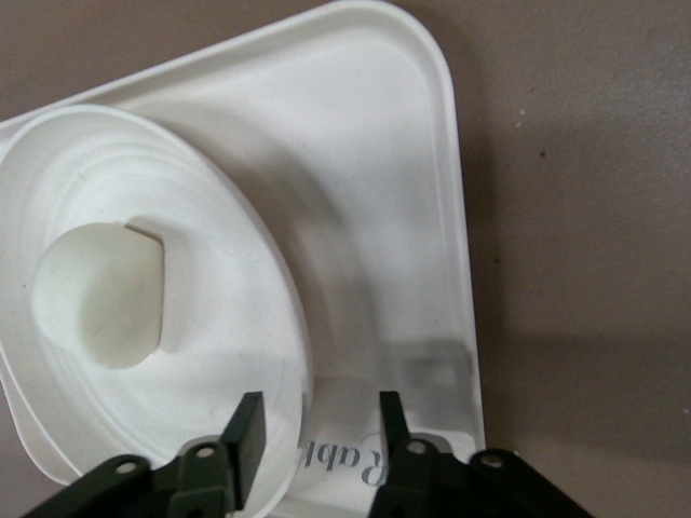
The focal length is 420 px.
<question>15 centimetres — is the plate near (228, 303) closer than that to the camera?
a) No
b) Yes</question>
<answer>a)</answer>
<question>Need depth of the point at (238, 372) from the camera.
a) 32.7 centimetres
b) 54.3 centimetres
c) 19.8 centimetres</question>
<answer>c)</answer>
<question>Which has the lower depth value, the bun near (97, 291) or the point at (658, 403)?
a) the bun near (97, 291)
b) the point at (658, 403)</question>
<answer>b)</answer>
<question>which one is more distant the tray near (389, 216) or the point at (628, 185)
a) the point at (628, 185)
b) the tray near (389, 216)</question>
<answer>b)</answer>
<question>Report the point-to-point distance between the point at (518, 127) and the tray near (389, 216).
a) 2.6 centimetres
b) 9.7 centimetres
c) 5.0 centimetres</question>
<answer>c)</answer>
